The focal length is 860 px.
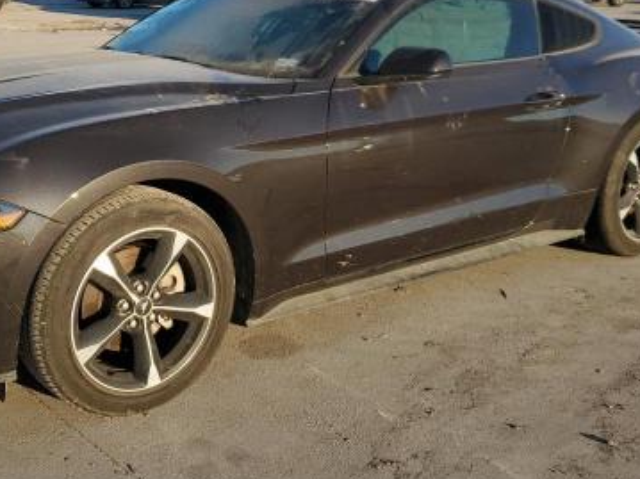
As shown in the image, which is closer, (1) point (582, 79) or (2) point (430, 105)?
(2) point (430, 105)

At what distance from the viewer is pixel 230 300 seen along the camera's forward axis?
10.2 ft

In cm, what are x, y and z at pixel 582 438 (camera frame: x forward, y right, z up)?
(306, 88, -67)

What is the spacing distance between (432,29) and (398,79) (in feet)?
1.44

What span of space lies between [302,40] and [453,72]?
699 mm

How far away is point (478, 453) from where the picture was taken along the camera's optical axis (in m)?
2.93

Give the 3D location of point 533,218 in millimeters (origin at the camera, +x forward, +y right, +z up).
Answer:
(4224, 1016, 107)

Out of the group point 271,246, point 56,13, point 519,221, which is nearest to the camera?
point 271,246

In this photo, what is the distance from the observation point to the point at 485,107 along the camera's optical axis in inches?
151

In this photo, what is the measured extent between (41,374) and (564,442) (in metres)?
1.76

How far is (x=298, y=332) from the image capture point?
12.3 ft

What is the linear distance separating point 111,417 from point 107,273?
0.53 metres

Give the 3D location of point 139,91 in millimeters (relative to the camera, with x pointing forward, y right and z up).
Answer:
(3062, -656, 540)

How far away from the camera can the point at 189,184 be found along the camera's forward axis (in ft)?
9.73

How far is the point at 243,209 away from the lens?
10.00 feet

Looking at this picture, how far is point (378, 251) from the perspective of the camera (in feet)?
11.6

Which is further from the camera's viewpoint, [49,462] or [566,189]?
[566,189]

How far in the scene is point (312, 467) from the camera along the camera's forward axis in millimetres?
2777

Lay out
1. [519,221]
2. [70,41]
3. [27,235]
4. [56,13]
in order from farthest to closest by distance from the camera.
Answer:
[56,13] → [70,41] → [519,221] → [27,235]

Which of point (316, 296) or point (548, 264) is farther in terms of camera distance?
point (548, 264)

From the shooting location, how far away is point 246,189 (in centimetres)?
304

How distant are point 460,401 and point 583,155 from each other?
1673mm

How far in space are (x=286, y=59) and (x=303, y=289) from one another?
0.94m
